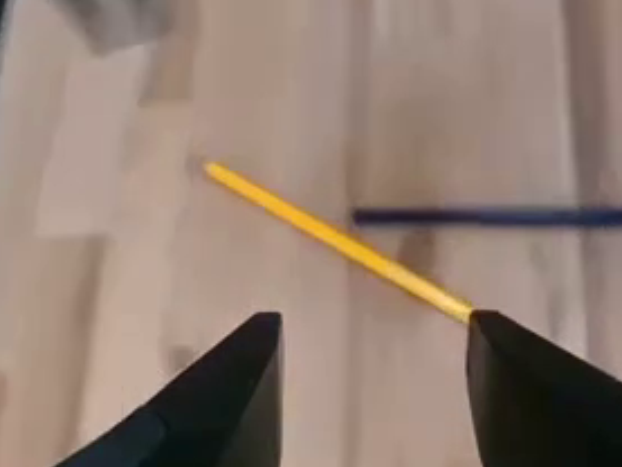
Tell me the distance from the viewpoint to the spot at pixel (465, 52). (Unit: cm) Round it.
Looks like 33 centimeters.
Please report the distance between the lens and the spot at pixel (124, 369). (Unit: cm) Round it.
34 centimeters.
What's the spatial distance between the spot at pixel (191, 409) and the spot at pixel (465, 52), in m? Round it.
Just about 0.29 meters.
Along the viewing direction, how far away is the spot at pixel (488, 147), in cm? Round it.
It's roughly 32 centimeters from the lens.
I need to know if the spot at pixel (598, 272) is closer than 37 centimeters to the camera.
yes
